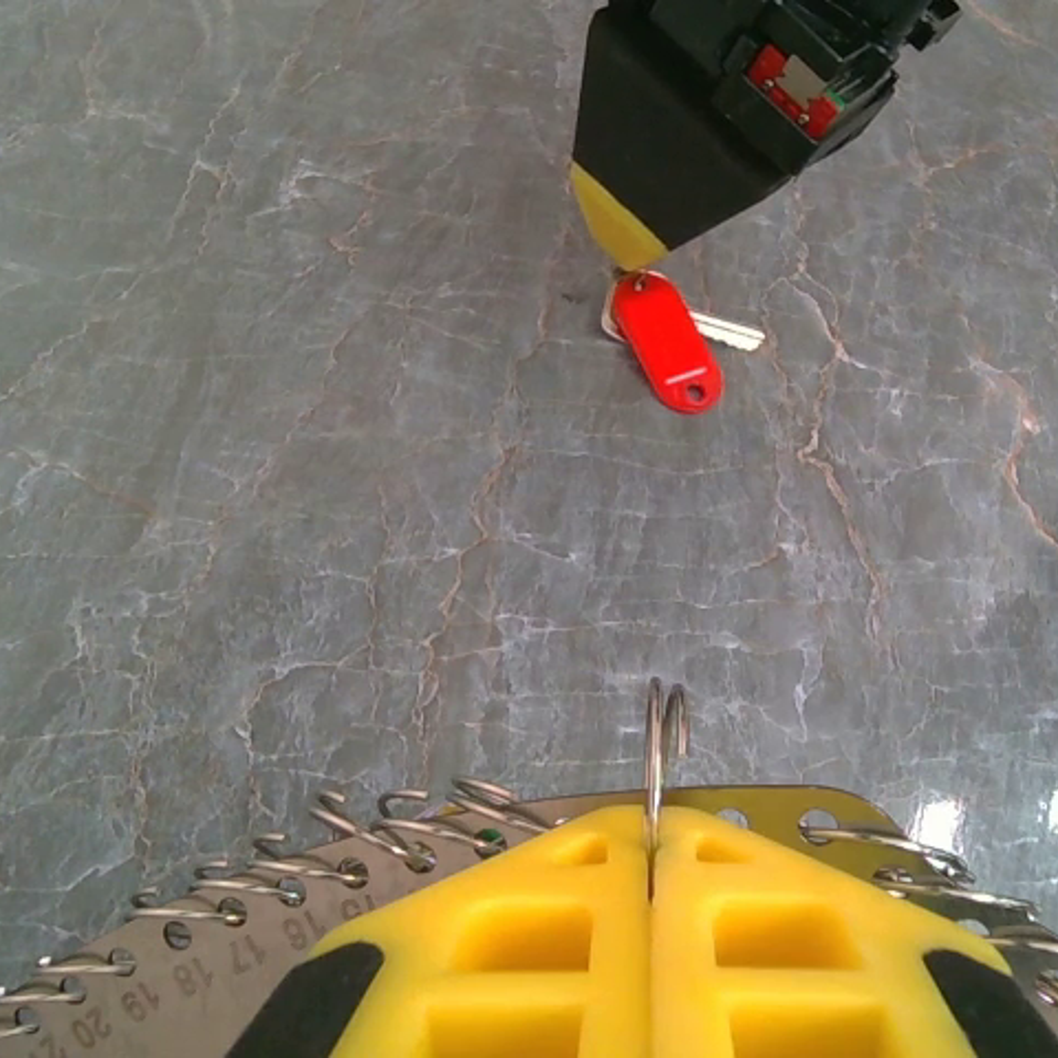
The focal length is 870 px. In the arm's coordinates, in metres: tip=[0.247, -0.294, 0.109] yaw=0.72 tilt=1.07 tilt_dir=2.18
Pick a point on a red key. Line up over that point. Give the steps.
Red key: pixel (668, 353)
Going straight down, the gripper lands at: (562, 981)
Gap right in the picture ≈ 0.022 m
Gap up in the picture ≈ 0.171 m
Picture right, in the arm's axes = (cos(yaw), sin(yaw)) = (cos(0.72), sin(0.72)) = (0.752, 0.659)
Picture up, in the arm's axes = (-sin(yaw), cos(yaw)) = (-0.659, 0.752)
Move = gap right × picture right + gap up × picture up = 0.022 × (0.752, 0.659) + 0.171 × (-0.659, 0.752) = (-0.096, 0.143) m
Target = tip + move = (0.247, -0.294) + (-0.096, 0.143) = (0.151, -0.151) m
Distance to move = √((-0.096)² + 0.143²) = 0.172 m
Lined up before the move (within 0.02 m)? 0.172 ≥ 0.02, so no
